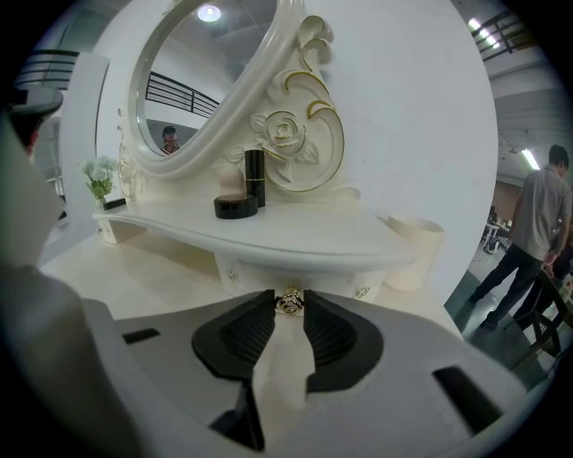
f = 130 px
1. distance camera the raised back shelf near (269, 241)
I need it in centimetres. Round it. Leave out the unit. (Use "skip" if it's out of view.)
10
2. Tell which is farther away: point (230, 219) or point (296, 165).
point (296, 165)
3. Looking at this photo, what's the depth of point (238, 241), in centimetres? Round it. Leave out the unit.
10
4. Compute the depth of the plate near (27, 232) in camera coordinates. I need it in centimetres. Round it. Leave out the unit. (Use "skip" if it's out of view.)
skip
